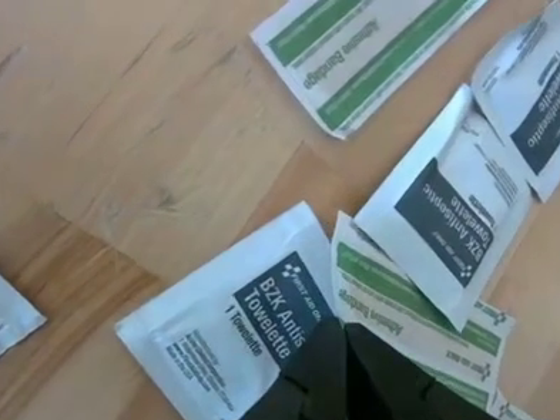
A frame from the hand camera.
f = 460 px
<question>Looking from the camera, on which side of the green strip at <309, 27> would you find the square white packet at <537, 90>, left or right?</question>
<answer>Right</answer>
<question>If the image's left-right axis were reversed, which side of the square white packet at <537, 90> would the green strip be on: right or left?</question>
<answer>Right</answer>
